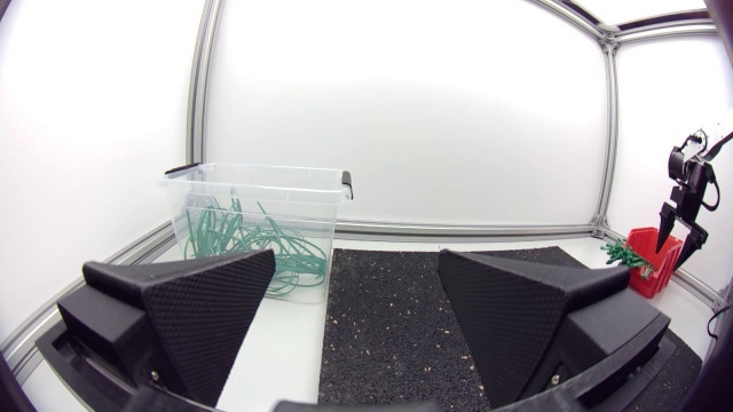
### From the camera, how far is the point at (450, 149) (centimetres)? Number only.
61.7

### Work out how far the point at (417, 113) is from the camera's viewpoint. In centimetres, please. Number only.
59.7

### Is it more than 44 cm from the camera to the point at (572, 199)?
yes

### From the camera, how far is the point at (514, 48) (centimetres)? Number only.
55.9

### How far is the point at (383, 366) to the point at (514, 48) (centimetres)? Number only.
79.2

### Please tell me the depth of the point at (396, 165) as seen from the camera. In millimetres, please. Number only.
622

